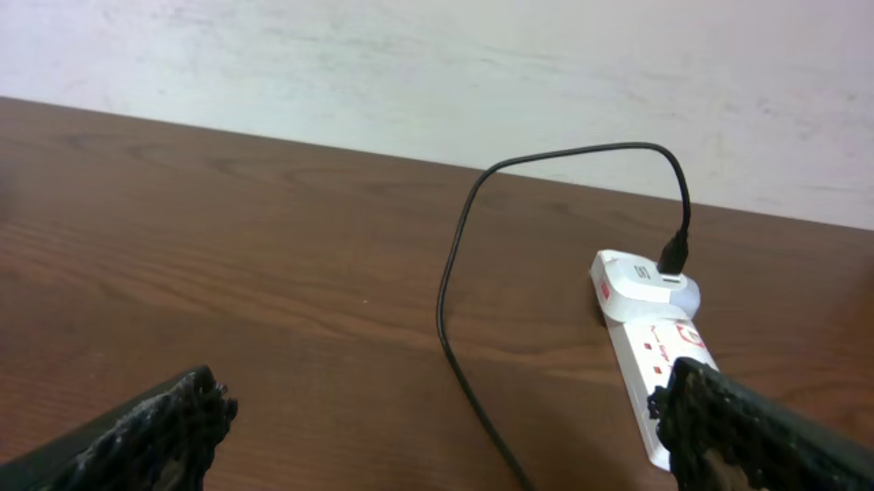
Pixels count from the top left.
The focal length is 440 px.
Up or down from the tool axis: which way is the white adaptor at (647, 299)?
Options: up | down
down
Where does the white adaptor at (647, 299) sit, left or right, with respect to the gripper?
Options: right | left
right
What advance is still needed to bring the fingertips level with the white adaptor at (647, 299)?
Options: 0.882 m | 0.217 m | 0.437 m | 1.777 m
0.217 m
